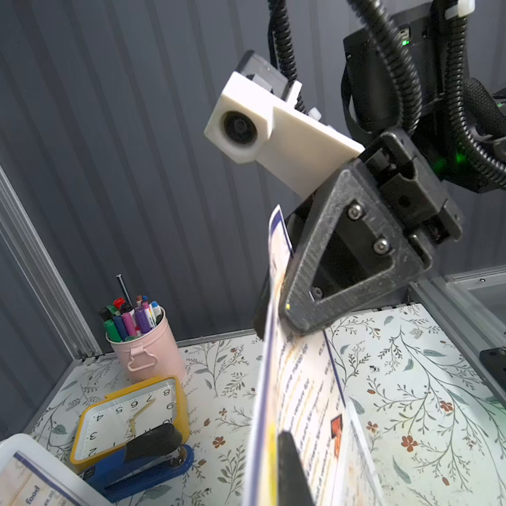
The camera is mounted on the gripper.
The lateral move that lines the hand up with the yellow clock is 19 cm left.
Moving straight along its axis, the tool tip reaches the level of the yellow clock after 26 cm.
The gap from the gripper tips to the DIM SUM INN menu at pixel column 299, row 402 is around 2 cm.
